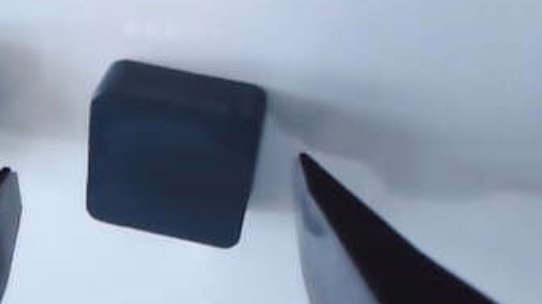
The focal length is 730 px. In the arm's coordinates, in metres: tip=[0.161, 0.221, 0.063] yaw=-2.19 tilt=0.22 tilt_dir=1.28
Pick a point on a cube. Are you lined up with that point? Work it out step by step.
Cube: at (174, 152)
Where the gripper would land: (158, 170)
Gap right in the image ~ 0.002 m
Gap up in the image ~ 0.005 m
Image right, in the arm's axes = (cos(yaw), sin(yaw)) = (cos(-2.19), sin(-2.19)) = (-0.580, -0.814)
Image up, in the arm's axes = (-sin(yaw), cos(yaw)) = (0.814, -0.580)
Move = gap right * image right + gap up * image up = 0.002 * (-0.580, -0.814) + 0.005 * (0.814, -0.580) = (0.003, -0.005) m
Goal = tip + move = (0.161, 0.221) + (0.003, -0.005) = (0.164, 0.216) m
Length of the move = sqrt(0.003**2 + (-0.005)**2) = 0.006 m
Lined up (within 0.02 m)? 0.006 < 0.02, so yes
